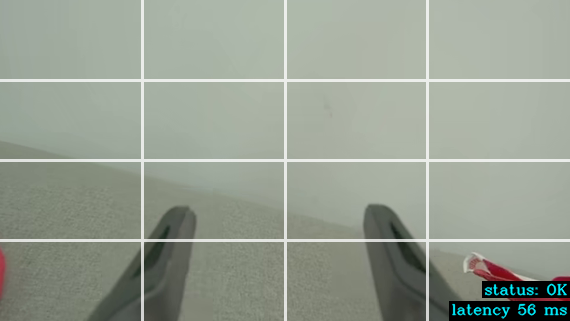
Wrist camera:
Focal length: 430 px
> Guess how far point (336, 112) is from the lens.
608 mm
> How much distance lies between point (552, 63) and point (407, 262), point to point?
654 mm
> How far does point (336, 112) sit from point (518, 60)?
264 mm
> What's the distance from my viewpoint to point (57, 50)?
531 mm
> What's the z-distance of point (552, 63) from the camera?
613 mm
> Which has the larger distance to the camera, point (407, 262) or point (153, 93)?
point (153, 93)
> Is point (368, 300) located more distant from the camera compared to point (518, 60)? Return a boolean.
false
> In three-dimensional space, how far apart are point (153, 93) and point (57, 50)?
131 mm
